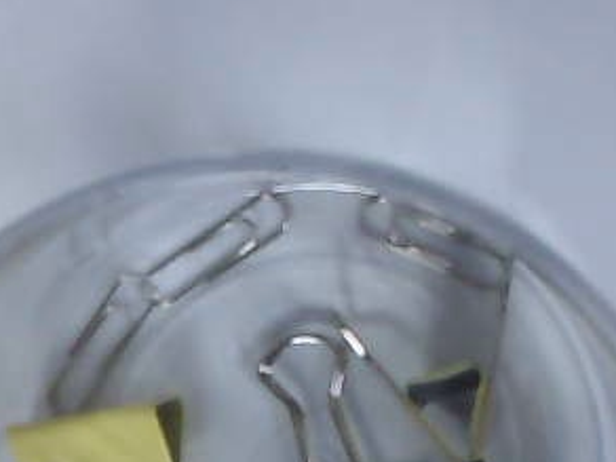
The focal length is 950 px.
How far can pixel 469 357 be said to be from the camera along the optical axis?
6.24 inches

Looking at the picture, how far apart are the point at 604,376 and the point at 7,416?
0.10 meters

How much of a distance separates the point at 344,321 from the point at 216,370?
0.02 m

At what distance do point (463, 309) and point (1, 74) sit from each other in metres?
0.09

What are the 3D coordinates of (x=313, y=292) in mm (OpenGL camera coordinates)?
(1, -10, -161)

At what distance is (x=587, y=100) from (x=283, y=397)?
0.07m

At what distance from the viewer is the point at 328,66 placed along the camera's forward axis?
0.527 feet

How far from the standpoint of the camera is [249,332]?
0.16 m

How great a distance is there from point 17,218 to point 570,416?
0.324ft

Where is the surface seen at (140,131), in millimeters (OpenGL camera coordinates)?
(-28, 17, -164)

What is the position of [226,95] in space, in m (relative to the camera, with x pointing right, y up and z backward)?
(-0.013, 0.023, -0.162)

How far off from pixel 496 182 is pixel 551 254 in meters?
0.01

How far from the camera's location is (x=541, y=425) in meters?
0.16

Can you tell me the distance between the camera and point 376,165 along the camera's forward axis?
16.0cm

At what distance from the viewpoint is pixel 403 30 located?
6.27 inches

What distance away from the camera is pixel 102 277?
164 millimetres

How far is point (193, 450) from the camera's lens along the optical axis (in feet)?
0.53

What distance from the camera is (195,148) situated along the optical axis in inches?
6.41
